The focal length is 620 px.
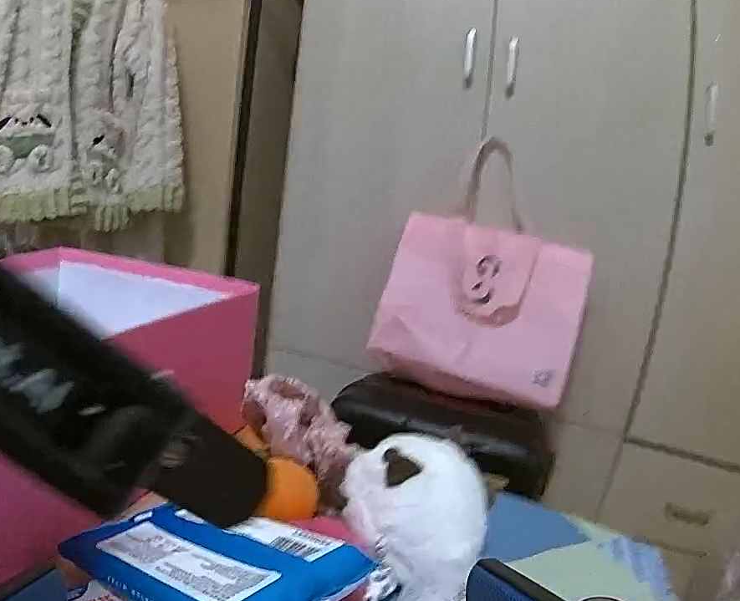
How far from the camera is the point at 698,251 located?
97.0 centimetres

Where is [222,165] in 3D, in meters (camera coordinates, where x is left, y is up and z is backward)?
(0.305, 0.297, -1.293)

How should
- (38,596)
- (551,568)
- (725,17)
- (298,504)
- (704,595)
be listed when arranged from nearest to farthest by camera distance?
1. (38,596)
2. (298,504)
3. (551,568)
4. (725,17)
5. (704,595)

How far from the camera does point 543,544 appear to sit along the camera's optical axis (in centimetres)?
37.5

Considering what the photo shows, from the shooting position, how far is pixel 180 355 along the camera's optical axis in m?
0.358

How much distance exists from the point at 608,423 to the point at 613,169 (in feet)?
1.444

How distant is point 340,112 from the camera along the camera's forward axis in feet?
3.618

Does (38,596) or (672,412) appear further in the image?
(672,412)

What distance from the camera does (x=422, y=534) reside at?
0.287 metres

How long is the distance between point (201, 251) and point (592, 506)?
96.5 cm

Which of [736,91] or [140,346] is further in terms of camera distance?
[736,91]

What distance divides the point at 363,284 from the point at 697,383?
632 mm

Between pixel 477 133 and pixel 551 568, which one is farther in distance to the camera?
pixel 477 133

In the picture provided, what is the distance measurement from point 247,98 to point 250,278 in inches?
22.41

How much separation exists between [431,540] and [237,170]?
29.64 inches

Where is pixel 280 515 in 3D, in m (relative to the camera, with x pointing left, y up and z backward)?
(0.043, -0.106, -0.295)

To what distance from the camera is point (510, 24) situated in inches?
39.34

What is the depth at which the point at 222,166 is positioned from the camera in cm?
129.4

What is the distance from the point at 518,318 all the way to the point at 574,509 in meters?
0.413

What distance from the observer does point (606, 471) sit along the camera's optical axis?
1.062m

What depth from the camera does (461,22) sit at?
3.351 ft

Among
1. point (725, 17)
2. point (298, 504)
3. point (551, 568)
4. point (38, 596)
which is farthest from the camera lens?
point (725, 17)

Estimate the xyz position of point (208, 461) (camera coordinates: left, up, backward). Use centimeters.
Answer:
(3.1, -3.1, -11.5)
